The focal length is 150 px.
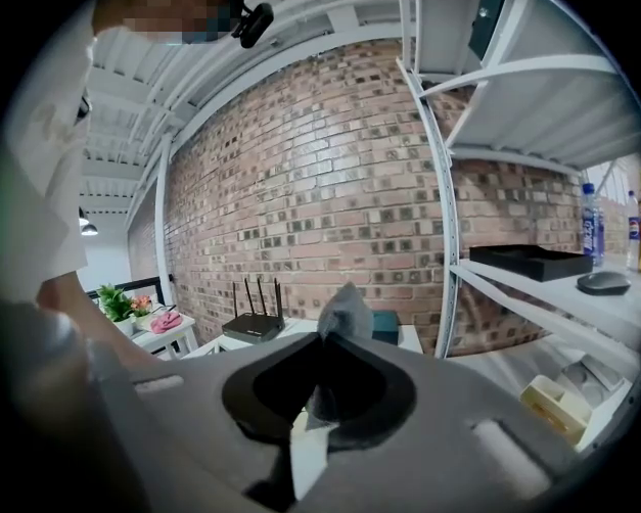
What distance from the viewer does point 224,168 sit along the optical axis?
847 millimetres

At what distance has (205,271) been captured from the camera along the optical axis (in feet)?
3.31

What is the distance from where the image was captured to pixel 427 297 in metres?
0.51

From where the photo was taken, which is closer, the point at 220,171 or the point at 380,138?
the point at 380,138

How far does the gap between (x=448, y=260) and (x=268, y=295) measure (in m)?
0.82

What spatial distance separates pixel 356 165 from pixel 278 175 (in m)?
0.38

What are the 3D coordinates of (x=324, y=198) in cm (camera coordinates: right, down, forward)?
(1.7, -24.4, 62.6)

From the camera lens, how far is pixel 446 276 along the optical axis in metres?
0.44

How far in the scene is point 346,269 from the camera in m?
0.62

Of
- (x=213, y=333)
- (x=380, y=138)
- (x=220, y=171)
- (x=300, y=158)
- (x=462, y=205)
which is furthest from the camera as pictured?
(x=213, y=333)

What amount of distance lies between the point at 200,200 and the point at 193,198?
14.2cm

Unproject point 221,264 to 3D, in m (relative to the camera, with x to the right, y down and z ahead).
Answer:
(-0.653, 0.051, 0.921)

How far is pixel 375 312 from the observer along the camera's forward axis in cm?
57.9

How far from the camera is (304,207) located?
0.67 m

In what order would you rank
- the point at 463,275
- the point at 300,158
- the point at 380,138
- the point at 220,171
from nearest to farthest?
the point at 463,275 < the point at 380,138 < the point at 300,158 < the point at 220,171

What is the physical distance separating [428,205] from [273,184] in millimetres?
697

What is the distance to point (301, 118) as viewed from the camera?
62.4cm

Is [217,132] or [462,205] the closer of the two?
[462,205]

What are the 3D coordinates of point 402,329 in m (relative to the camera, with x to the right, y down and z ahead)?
(0.316, 0.285, 0.523)

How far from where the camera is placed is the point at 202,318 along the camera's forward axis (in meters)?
1.12

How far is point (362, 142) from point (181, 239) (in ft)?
5.26

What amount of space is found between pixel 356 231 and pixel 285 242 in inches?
13.00

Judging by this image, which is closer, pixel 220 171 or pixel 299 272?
pixel 299 272
